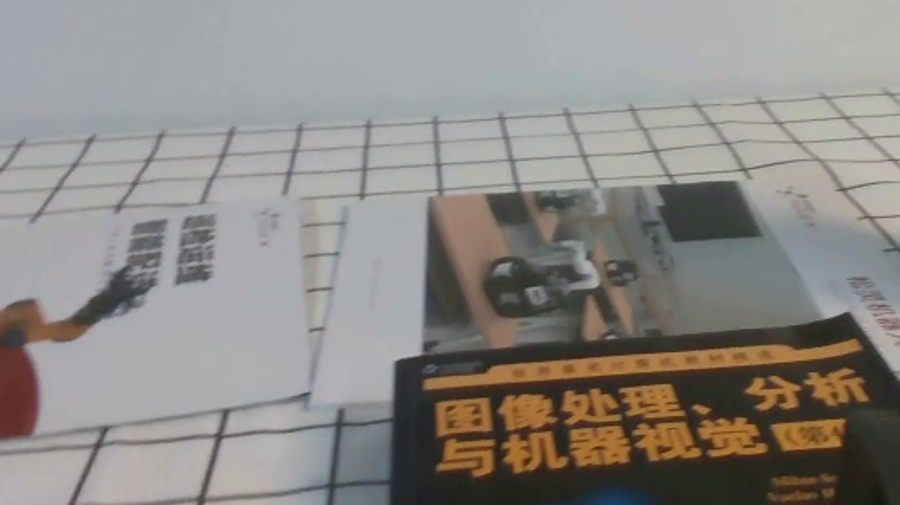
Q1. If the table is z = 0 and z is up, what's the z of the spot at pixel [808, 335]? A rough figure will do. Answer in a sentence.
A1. It's 4 centimeters up.

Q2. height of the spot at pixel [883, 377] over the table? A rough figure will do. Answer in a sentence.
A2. It's 4 centimeters up.

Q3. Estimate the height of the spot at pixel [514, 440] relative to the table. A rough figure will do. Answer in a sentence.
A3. It's 3 centimeters up.

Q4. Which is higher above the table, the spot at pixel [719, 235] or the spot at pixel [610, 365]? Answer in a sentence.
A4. The spot at pixel [610, 365] is higher.

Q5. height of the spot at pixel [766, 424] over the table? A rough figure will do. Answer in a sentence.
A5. It's 3 centimeters up.

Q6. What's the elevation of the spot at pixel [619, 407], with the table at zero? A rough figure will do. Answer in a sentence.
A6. It's 3 centimeters up.

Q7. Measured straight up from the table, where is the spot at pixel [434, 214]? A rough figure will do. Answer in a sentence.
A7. Its height is 0 centimeters.

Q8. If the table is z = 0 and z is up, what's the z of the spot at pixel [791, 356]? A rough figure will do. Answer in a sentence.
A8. It's 3 centimeters up.

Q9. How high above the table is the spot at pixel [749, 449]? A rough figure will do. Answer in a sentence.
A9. It's 3 centimeters up.

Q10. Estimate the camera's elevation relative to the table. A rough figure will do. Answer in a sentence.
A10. The camera is at 26 centimeters.

